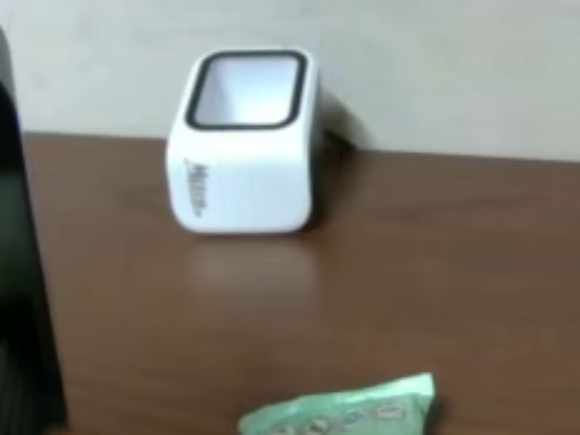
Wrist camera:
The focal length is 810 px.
(1) Depth to the spot at pixel (263, 263), please.
[A] 50 centimeters
[B] 105 centimeters
Solution: [A] 50 centimeters
(2) Depth to the spot at pixel (66, 41), please.
[A] 128 centimeters
[B] 70 centimeters
Solution: [B] 70 centimeters
(3) Depth to the spot at pixel (196, 306), please.
[A] 72 centimeters
[B] 47 centimeters
Solution: [B] 47 centimeters
(4) Depth to the spot at pixel (266, 388), please.
[A] 72 centimeters
[B] 131 centimeters
[C] 39 centimeters
Solution: [C] 39 centimeters
(5) Depth to the spot at pixel (376, 146), please.
[A] 96 centimeters
[B] 209 centimeters
[C] 65 centimeters
[D] 141 centimeters
Solution: [C] 65 centimeters
(6) Depth to the spot at pixel (471, 228), please.
[A] 51 centimeters
[B] 25 centimeters
Solution: [A] 51 centimeters
(7) Estimate depth: the spot at pixel (558, 371).
[A] 19 centimeters
[B] 37 centimeters
Solution: [B] 37 centimeters
